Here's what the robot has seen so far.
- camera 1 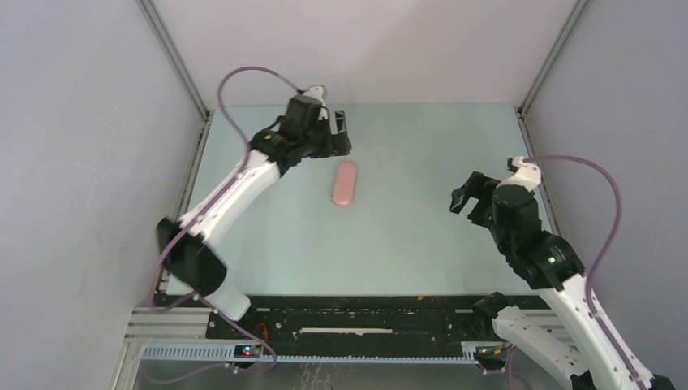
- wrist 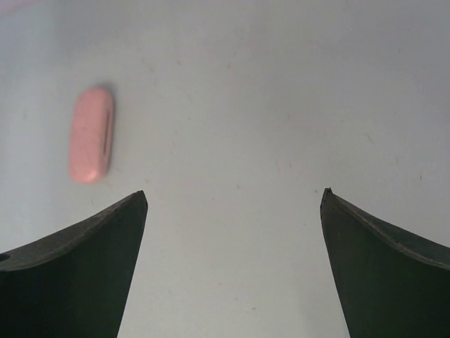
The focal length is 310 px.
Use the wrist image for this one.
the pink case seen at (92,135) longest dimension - 157 mm
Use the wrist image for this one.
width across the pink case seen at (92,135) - 64 mm
